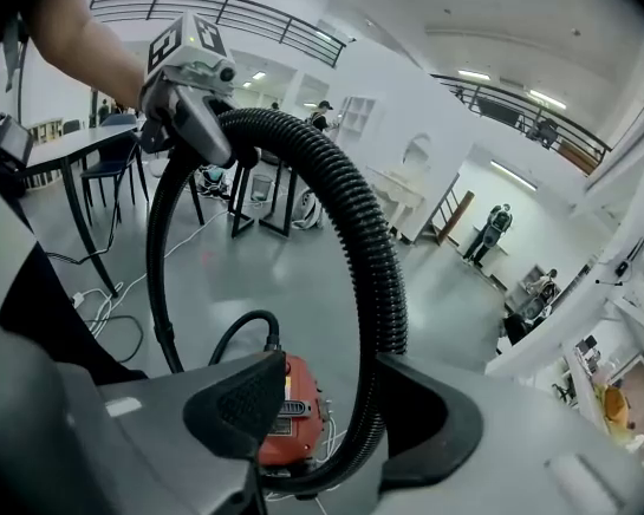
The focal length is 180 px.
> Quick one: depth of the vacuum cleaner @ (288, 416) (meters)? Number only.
0.29
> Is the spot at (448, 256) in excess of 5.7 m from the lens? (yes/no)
no
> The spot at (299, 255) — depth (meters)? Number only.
1.49
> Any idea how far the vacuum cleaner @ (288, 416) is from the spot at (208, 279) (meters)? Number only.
0.97
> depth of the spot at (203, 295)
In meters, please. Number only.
0.91
